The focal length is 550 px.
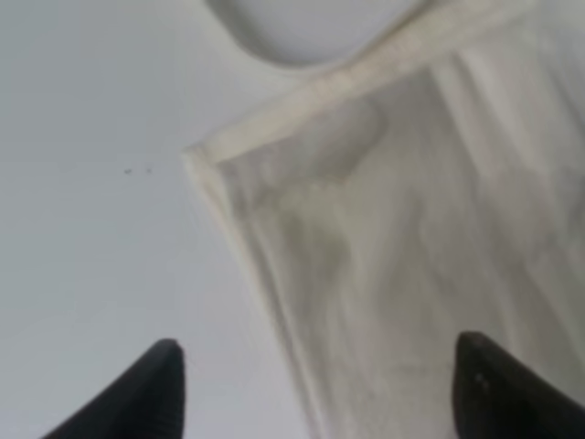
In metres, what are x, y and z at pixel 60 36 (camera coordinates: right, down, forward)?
(-0.102, -0.080, 0.247)

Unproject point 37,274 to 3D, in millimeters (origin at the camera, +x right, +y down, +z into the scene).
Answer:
(-109, 25, 239)

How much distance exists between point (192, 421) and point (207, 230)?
0.235 ft

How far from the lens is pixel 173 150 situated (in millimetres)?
229

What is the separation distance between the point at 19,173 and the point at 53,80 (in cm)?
4.4

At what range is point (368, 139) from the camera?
20.8 centimetres

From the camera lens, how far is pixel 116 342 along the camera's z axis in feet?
0.724

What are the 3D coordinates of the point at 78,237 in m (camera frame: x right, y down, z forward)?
(-0.090, 0.009, 0.235)

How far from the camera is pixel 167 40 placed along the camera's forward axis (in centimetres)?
23.7

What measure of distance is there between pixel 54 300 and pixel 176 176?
7.4 centimetres

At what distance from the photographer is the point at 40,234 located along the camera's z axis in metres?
0.242

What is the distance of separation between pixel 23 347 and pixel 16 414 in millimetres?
27

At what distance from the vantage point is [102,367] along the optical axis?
221 millimetres

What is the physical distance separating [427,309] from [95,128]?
157 mm

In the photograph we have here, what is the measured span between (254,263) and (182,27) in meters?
0.105

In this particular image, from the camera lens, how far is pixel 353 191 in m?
0.209

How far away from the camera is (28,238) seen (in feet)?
0.800

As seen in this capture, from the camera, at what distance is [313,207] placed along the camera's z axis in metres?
0.212
